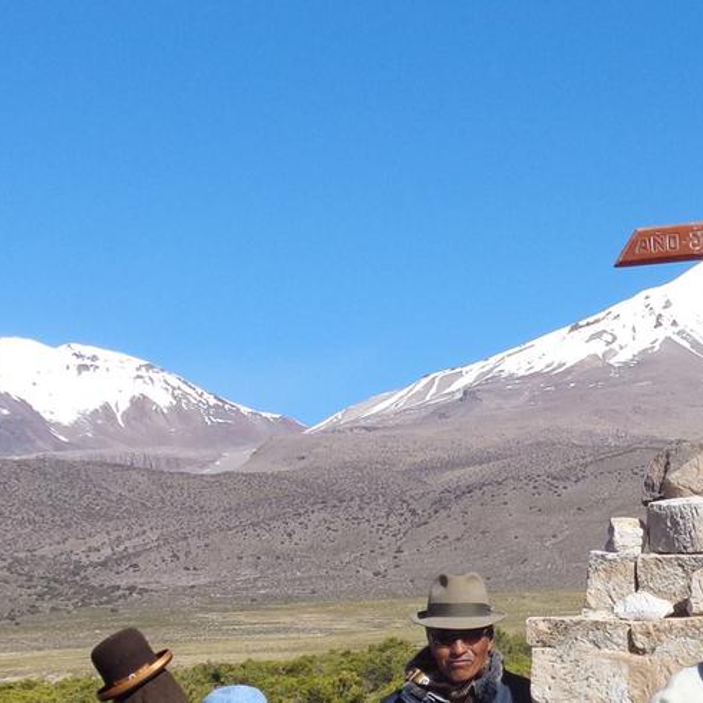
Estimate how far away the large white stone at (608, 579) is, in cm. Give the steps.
Opposite edges: (610, 552), (610, 614)
Real size ~ 33.4 cm
Size in the image = 614 - 552 = 62 px
Focal length ~ 1880 px
Distance from the camera = focal length * real size / size in the image = 1880 * 33.4 / 62 = 1012.8 cm
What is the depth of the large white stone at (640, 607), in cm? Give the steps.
Opposite edges: (614, 607), (674, 605)
Real size ~ 31.6 cm
Size in the image = sqrt((674 - 614)**2 + (607 - 605)**2) = 60 px
Distance from the camera = focal length * real size / size in the image = 1880 * 31.6 / 60 = 990.1 cm
